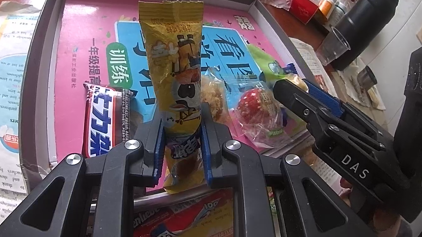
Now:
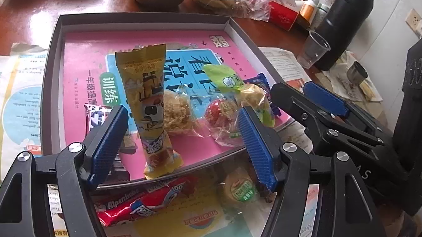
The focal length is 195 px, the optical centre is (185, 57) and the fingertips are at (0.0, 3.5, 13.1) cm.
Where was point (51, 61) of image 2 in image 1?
[45, 23]
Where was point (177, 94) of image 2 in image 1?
[208, 78]
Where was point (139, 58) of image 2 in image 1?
[170, 15]
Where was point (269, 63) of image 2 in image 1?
[298, 54]
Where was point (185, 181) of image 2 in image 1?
[222, 196]
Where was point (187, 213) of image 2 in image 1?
[211, 228]
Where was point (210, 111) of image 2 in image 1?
[246, 103]
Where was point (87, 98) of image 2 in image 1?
[87, 75]
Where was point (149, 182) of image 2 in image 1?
[177, 199]
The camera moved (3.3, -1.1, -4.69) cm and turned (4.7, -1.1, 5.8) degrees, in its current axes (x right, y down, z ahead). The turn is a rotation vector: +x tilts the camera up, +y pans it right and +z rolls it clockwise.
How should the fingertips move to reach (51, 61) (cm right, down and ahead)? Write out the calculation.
Match in image 1: (45, 23)
Lens distortion: too large to triangulate
Estimated depth ≈ 18.4 cm
Right of the camera ≈ -15.2 cm
Down from the camera ≈ 0.4 cm
Offset = (right, down, depth) - fingertips = (-15.2, 0.4, 18.4) - (0.0, 3.5, 13.1) = (-15.2, -3.1, 5.3) cm
Between the fingers? no
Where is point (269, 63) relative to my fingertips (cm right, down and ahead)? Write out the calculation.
Match in image 1: (298, 54)
Lens distortion: too large to triangulate
Estimated depth ≈ 29.0 cm
Right of the camera ≈ 13.4 cm
Down from the camera ≈ 1.0 cm
Offset = (right, down, depth) - fingertips = (13.4, 1.0, 29.0) - (0.0, 3.5, 13.1) = (13.4, -2.5, 15.9) cm
Between the fingers? no
